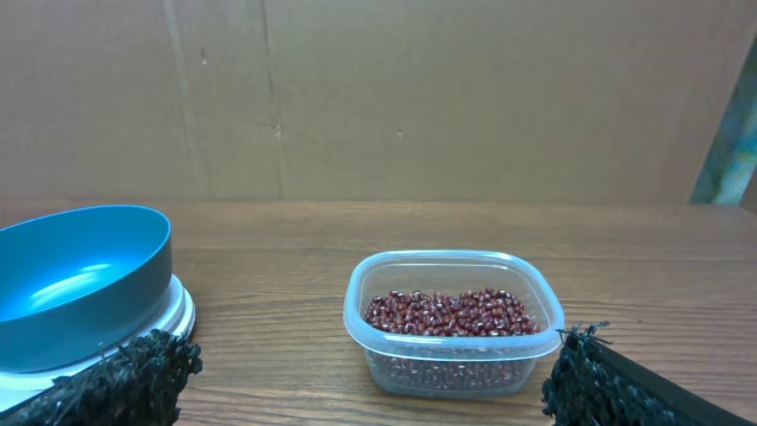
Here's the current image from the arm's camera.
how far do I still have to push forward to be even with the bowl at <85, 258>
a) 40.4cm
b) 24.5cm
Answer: b) 24.5cm
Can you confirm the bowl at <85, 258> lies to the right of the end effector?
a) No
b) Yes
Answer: a) No
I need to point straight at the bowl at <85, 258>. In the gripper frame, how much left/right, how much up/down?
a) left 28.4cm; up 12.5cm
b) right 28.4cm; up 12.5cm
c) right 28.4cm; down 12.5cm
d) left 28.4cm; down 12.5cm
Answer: d) left 28.4cm; down 12.5cm
